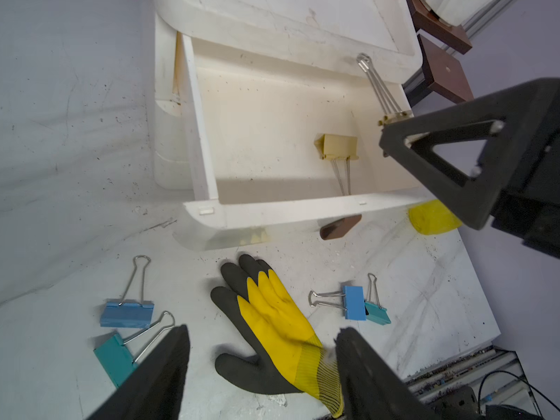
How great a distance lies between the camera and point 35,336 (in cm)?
23.0

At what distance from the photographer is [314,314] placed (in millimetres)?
385

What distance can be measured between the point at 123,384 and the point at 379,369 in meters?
0.075

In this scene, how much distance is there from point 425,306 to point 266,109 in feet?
1.615

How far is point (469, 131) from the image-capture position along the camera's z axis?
14.7cm

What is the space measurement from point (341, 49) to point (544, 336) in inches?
28.66

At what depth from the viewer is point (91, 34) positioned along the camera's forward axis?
0.371m

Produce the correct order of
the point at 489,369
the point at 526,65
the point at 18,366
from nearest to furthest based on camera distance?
the point at 18,366
the point at 489,369
the point at 526,65

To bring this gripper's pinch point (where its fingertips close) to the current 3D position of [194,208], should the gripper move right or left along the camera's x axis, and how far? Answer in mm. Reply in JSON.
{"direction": "left", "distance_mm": 42}

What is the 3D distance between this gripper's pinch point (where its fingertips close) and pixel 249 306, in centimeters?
22.3

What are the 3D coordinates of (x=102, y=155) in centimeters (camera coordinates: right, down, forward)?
(-25.2, -7.3, 31.8)

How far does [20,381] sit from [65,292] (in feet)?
0.260

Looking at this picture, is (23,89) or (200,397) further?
(23,89)

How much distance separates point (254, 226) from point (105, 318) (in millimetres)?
228

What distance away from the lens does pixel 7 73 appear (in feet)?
0.974

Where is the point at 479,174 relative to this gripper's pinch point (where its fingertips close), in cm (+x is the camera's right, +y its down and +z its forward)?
(10.5, -6.6, 2.8)

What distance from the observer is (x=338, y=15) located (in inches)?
9.35

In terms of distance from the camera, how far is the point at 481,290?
61.3 centimetres

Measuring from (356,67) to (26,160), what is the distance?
399mm

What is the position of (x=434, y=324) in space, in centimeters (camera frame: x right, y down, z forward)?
(31.0, 21.8, 49.9)

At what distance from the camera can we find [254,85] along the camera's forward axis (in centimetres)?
25.9

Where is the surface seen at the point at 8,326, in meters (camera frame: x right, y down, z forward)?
(-0.276, 0.111, 0.224)

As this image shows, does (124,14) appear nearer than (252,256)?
No

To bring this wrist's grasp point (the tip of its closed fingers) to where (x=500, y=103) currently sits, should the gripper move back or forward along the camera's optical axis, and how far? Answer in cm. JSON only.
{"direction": "forward", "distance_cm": 2.1}

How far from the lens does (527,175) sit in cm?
11.2

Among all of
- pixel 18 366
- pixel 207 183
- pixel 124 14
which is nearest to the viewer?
pixel 207 183

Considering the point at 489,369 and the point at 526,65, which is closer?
the point at 489,369
